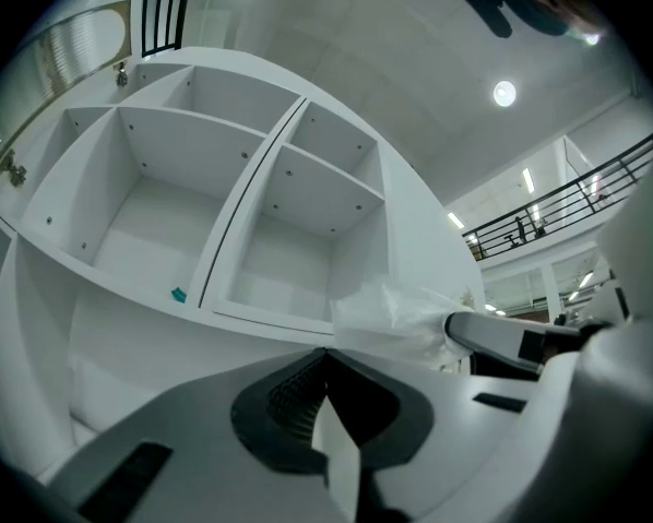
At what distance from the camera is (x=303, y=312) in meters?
0.45

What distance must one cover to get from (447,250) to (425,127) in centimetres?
291.2

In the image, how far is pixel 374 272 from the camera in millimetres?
341

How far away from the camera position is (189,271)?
0.34m

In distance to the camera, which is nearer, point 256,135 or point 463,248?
point 256,135

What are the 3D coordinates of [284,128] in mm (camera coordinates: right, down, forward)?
(-89, -286, 292)

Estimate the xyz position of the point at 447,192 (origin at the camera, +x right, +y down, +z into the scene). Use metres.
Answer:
(3.028, -1.741, 3.443)

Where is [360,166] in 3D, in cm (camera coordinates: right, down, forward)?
(12.7, -35.3, 55.7)

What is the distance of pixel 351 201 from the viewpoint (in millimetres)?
391

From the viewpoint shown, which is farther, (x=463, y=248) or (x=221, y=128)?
(x=463, y=248)

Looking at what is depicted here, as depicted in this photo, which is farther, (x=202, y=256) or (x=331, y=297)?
(x=331, y=297)

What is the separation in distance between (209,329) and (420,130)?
403.4 centimetres

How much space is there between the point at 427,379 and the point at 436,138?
409.5 centimetres

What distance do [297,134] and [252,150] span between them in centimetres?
32.5

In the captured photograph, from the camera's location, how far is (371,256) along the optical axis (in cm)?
36.3

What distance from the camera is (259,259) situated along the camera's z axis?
0.43 meters

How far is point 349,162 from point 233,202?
1.796 ft

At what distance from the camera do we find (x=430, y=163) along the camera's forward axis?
3.00 m

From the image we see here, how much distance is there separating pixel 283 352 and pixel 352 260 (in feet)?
1.01

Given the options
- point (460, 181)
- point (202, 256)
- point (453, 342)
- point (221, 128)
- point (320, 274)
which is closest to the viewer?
point (453, 342)

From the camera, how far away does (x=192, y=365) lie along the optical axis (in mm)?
283

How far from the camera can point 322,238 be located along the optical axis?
1.817 feet

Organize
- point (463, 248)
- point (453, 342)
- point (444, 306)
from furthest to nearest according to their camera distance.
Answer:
point (463, 248)
point (444, 306)
point (453, 342)
